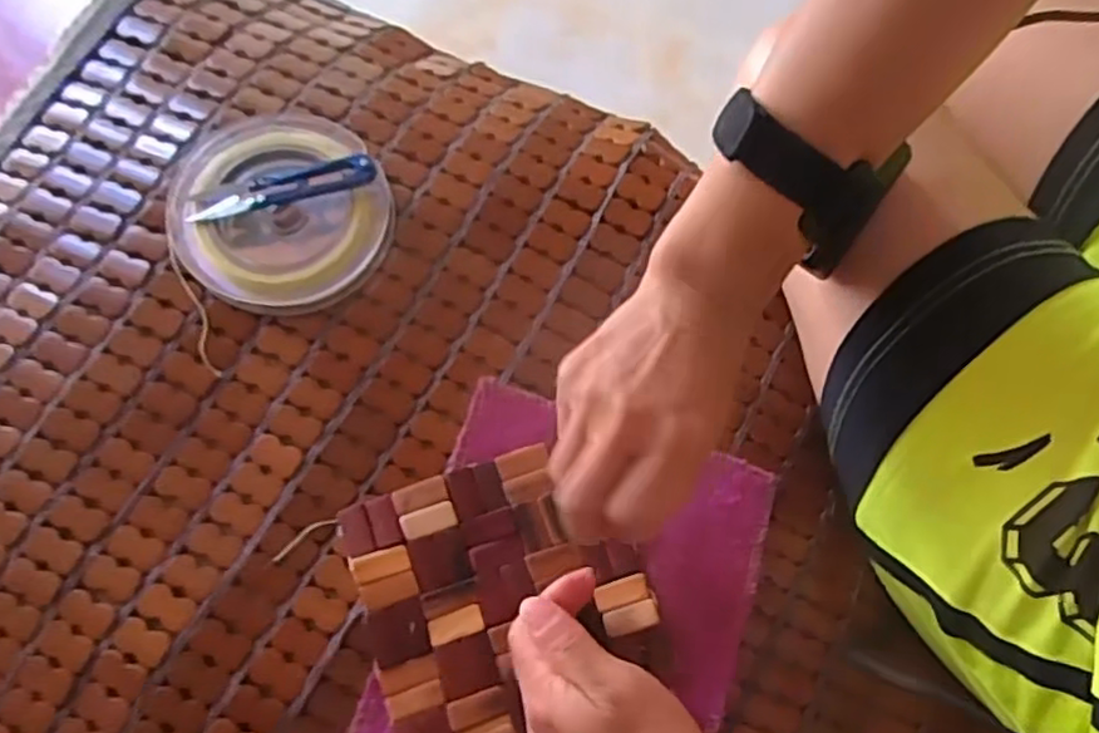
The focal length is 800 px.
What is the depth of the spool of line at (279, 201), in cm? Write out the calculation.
Edge pixels: (165, 213), (393, 213)
Actual size ≈ 12.7 cm
Size in pixels = 393 - 165 = 228 px
Depth = focal length · actual size / size in pixels = 800 · 12.7 / 228 = 44.6 cm
